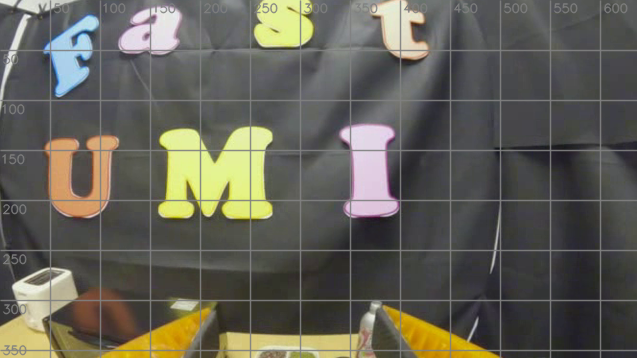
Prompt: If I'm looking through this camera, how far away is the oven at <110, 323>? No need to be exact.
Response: about 42 cm

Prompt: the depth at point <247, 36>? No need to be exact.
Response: about 88 cm

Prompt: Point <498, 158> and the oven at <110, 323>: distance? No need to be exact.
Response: about 115 cm

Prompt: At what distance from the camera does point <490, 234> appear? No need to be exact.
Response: about 86 cm

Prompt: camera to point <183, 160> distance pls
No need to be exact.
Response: about 83 cm

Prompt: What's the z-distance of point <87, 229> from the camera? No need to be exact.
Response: about 76 cm

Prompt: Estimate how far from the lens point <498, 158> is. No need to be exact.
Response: about 88 cm

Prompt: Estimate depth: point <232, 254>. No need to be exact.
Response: about 82 cm

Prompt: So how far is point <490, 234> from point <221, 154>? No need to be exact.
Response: about 88 cm

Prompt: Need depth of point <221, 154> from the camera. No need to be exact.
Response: about 85 cm

